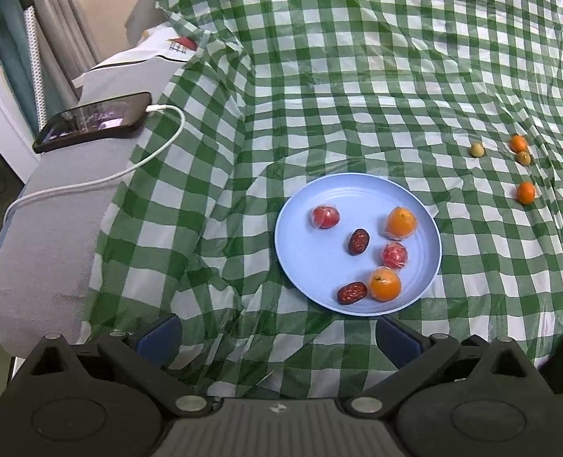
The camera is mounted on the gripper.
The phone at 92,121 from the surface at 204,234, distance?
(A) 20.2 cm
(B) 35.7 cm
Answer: A
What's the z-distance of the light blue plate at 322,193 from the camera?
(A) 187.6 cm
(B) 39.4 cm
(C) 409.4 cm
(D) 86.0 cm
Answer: B
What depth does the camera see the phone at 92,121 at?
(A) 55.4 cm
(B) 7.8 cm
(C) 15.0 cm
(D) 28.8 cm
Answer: D
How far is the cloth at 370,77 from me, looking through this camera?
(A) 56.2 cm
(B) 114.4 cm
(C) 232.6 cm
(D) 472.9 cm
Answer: A
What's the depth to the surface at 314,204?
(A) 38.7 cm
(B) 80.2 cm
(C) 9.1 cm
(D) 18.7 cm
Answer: A
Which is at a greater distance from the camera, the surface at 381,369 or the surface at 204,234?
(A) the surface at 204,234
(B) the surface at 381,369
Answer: A
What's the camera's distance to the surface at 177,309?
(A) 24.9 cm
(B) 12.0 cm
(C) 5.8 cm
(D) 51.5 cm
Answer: A
